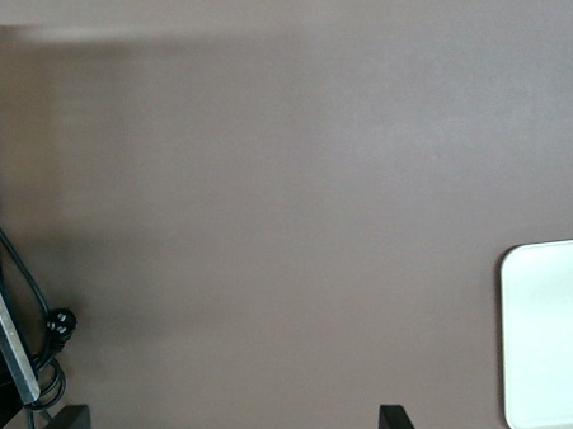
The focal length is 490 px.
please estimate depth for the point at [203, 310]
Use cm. 60.2
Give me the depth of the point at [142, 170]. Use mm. 580
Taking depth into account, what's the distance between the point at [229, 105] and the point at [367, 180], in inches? 7.3
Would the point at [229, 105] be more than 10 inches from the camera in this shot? Yes
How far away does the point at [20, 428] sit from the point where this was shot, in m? 0.615
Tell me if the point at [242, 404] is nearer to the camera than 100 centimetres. Yes
